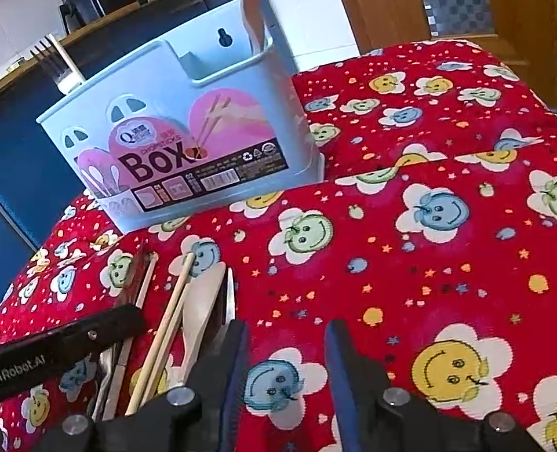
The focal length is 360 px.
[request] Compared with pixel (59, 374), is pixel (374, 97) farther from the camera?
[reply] Yes
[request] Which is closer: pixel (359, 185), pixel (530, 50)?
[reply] Checking pixel (359, 185) against pixel (530, 50), the one with less depth is pixel (359, 185).
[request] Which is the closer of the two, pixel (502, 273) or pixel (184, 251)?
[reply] Between pixel (184, 251) and pixel (502, 273), the nearer to the camera turns out to be pixel (502, 273).
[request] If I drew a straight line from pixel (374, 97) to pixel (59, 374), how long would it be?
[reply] Taking depth into account, pixel (374, 97) and pixel (59, 374) are 34.0 cm apart.
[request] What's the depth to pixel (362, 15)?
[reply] The distance between the lens and pixel (362, 15) is 115.2 cm.
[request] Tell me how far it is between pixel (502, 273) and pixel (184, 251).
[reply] From pixel (502, 273) to pixel (184, 251) it is 19.3 cm.
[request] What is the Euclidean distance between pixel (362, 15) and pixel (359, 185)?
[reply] In the real scene, pixel (362, 15) and pixel (359, 185) are separated by 125.4 cm, point to point.
